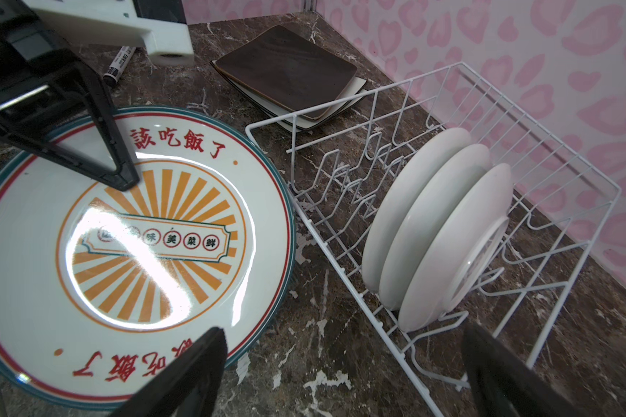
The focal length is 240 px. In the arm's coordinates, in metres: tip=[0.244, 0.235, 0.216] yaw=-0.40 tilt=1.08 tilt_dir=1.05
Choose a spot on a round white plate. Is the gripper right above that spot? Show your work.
Round white plate: at (141, 253)
Going straight down, the gripper lands at: (298, 364)
Gap right in the image ≈ -0.134 m
Gap up in the image ≈ 0.064 m
Image right, in the arm's axes = (cos(yaw), sin(yaw)) = (cos(-0.40), sin(-0.40)) = (0.921, -0.389)
Image up, in the arm's axes = (-sin(yaw), cos(yaw)) = (0.389, 0.921)
Move = gap right * image right + gap up * image up = -0.134 * (0.921, -0.389) + 0.064 * (0.389, 0.921) = (-0.099, 0.111) m
Goal = tip + move = (0.244, 0.235) + (-0.099, 0.111) = (0.145, 0.346) m
Distance to move = sqrt((-0.099)^2 + 0.111^2) = 0.149 m
Lined up (within 0.02 m)? 0.149 >= 0.02, so no
